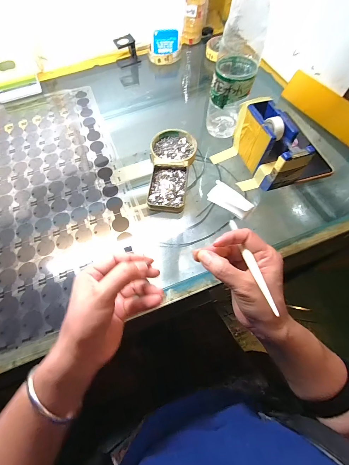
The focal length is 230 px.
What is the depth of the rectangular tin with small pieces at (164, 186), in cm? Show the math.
Edge pixels: (167, 167), (167, 212)
Physical size ~ 7.6 cm
Apparent size = 212 - 167 = 45 px
Depth = focal length * physical size / apparent size = 230 * 7.6 / 45 = 38.8 cm
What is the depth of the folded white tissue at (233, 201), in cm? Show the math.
Edge pixels: (211, 188), (249, 213)
Physical size ~ 7.1 cm
Apparent size = sqrt((249 - 211)**2 + (213 - 188)**2) = 45 px
Depth = focal length * physical size / apparent size = 230 * 7.1 / 45 = 36.3 cm
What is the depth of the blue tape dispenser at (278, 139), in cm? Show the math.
Edge pixels: (241, 107), (299, 177)
Physical size ~ 14.6 cm
Apparent size = sqrt((299 - 241)**2 + (177 - 107)**2) = 91 px
Depth = focal length * physical size / apparent size = 230 * 14.6 / 91 = 36.9 cm
